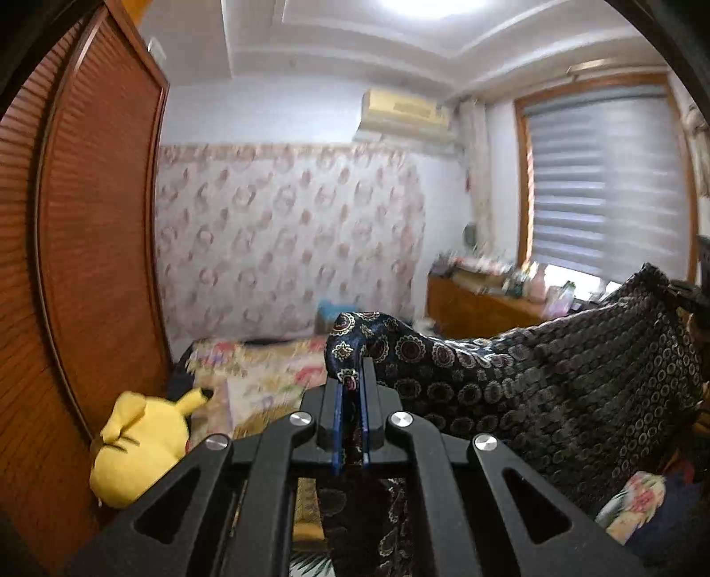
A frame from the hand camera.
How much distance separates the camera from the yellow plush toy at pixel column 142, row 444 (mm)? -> About 437 mm.
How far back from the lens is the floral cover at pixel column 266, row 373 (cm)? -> About 121.8 cm.
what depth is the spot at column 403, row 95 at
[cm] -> About 183.0 cm.
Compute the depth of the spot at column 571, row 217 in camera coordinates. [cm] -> About 143.6 cm.
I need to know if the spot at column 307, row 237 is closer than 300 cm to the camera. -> Yes.
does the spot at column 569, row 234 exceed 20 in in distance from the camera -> Yes.
